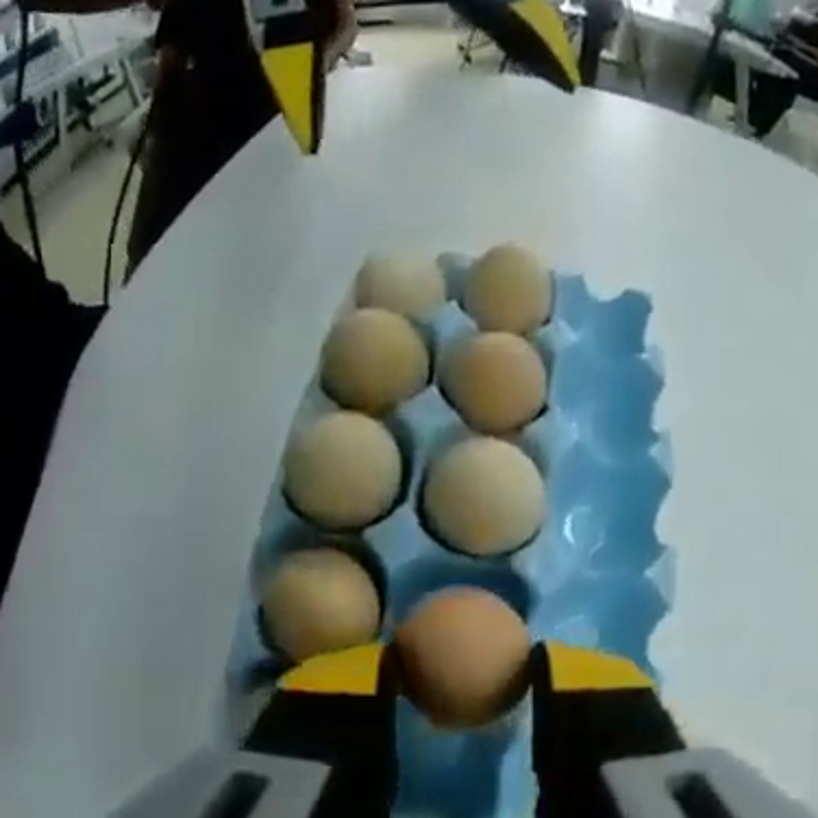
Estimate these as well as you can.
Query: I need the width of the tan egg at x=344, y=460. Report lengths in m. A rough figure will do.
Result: 0.04
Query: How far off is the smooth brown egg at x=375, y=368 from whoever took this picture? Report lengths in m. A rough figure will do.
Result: 0.16
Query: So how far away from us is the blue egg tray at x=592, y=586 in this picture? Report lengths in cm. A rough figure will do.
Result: 15
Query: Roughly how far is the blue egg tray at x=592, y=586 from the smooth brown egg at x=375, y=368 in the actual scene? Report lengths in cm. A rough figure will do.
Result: 11
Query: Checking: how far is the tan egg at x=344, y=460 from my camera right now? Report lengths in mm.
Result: 140
